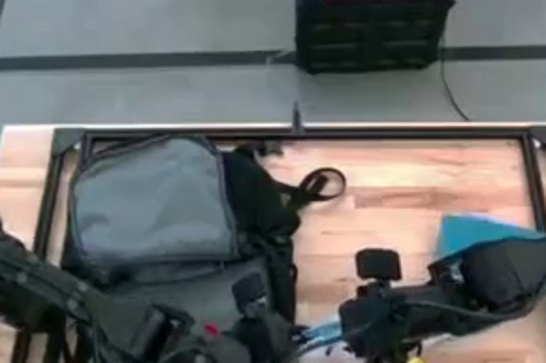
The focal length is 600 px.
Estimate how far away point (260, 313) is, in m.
0.73
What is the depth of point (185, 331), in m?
0.71
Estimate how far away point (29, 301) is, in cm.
89.9
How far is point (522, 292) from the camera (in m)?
0.59
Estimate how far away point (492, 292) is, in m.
0.59
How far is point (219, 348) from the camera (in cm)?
66.5
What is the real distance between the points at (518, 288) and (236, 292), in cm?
38.2
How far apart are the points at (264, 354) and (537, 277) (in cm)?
32.1
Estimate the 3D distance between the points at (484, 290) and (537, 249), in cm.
7.2
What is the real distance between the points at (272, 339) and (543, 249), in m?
0.32
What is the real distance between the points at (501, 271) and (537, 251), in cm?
4.8
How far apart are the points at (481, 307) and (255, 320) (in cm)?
27.1
